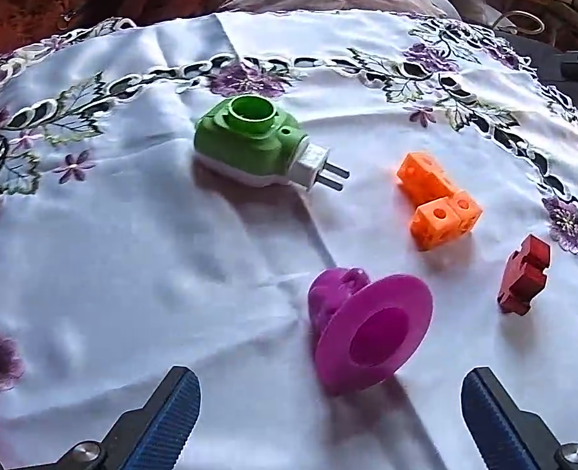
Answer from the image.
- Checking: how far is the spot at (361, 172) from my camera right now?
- ~25.8 cm
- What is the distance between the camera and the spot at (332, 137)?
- ~27.5 cm
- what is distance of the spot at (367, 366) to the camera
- ~15.9 cm
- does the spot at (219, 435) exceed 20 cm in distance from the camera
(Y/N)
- N
